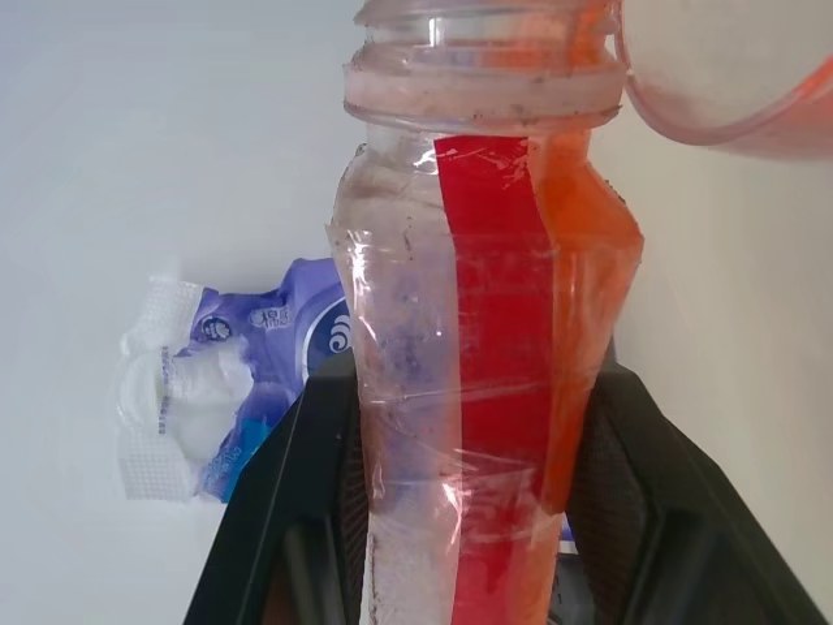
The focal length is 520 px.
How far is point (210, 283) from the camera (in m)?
0.56
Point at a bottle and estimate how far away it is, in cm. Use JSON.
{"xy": [487, 250], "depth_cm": 6.1}
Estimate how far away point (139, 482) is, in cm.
52.1
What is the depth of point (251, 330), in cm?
55.7
